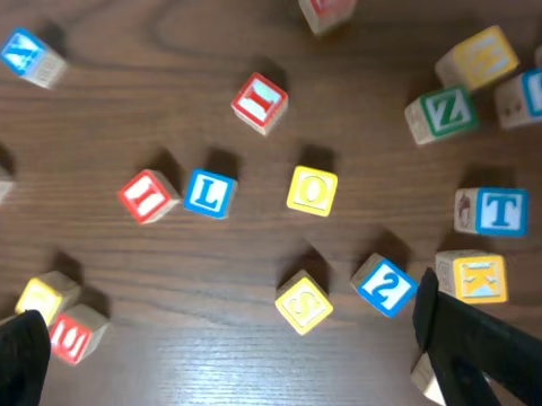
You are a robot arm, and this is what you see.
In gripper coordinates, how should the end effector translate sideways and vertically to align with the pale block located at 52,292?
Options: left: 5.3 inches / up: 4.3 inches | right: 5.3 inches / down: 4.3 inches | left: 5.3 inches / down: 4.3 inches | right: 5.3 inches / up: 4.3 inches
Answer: left: 5.3 inches / down: 4.3 inches
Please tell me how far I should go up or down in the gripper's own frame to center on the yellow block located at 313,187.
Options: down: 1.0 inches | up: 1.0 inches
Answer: down: 1.0 inches
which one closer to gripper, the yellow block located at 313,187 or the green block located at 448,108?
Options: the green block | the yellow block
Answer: the yellow block
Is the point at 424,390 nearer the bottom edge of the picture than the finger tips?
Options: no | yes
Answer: yes
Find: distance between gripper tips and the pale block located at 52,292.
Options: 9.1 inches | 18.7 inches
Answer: 9.1 inches
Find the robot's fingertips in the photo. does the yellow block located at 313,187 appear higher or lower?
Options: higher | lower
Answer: higher
